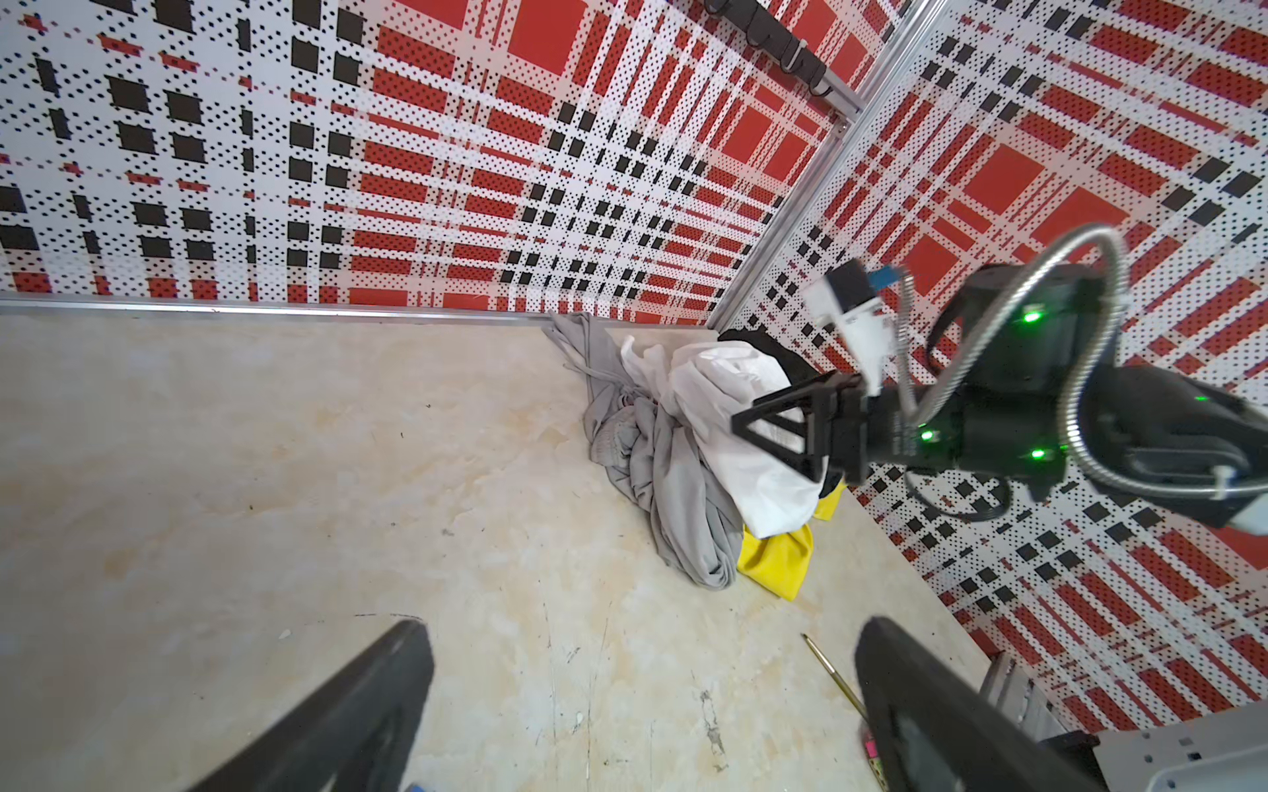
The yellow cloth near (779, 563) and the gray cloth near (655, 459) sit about 19.7 cm from each other.
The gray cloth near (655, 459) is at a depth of 52.6 cm.
